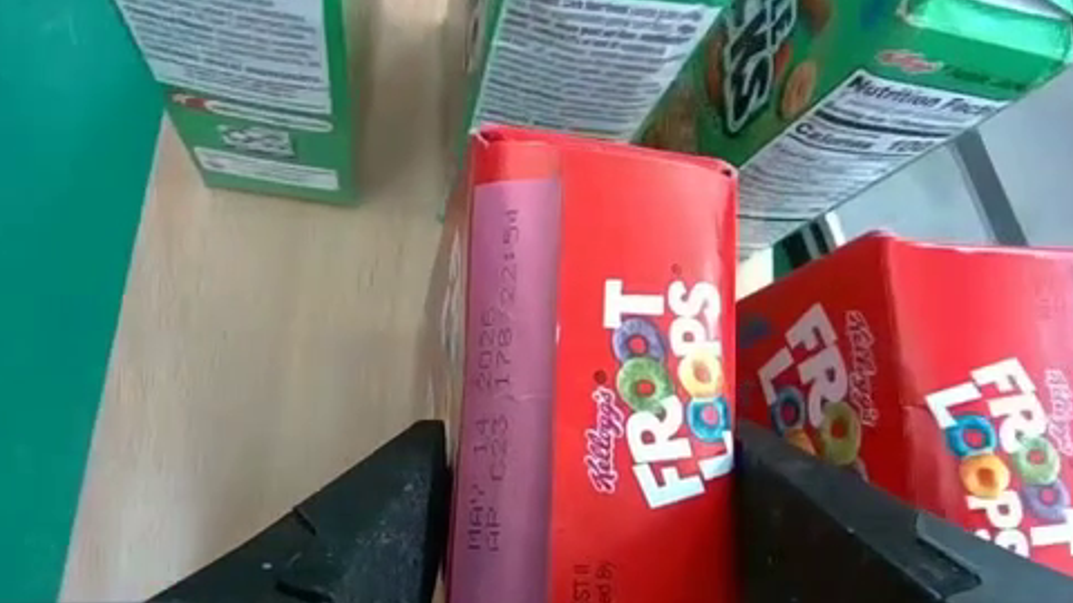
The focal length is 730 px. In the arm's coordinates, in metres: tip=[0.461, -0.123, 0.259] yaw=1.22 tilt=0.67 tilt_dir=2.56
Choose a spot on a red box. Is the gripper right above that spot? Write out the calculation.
Red box: at (586, 251)
Where the gripper would land: (598, 458)
Error right in the picture ≈ -0.007 m
Error up in the picture ≈ 0.024 m
Picture right, in the arm's axes = (cos(yaw), sin(yaw)) = (cos(1.22), sin(1.22)) = (0.344, 0.939)
Picture up, in the arm's axes = (-sin(yaw), cos(yaw)) = (-0.939, 0.344)
Move = error right × picture right + error up × picture up = -0.007 × (0.344, 0.939) + 0.024 × (-0.939, 0.344) = (-0.025, 0.002) m
New position = tip + move = (0.461, -0.123) + (-0.025, 0.002) = (0.436, -0.121) m
Length of the move = √((-0.025)² + 0.002²) = 0.025 m
Lined up (within 0.02 m)? 0.025 ≥ 0.02, so no
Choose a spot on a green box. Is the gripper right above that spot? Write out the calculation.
Green box: at (249, 7)
Where the gripper would land: (598, 458)
Error right in the picture ≈ -0.059 m
Error up in the picture ≈ 0.076 m
Picture right, in the arm's axes = (cos(yaw), sin(yaw)) = (cos(1.22), sin(1.22)) = (0.344, 0.939)
Picture up, in the arm's axes = (-sin(yaw), cos(yaw)) = (-0.939, 0.344)
Move = error right × picture right + error up × picture up = -0.059 × (0.344, 0.939) + 0.076 × (-0.939, 0.344) = (-0.092, -0.029) m
New position = tip + move = (0.461, -0.123) + (-0.092, -0.029) = (0.369, -0.152) m
Length of the move = √((-0.092)² + (-0.029)²) = 0.096 m
Lined up (within 0.02 m)? 0.096 ≥ 0.02, so no
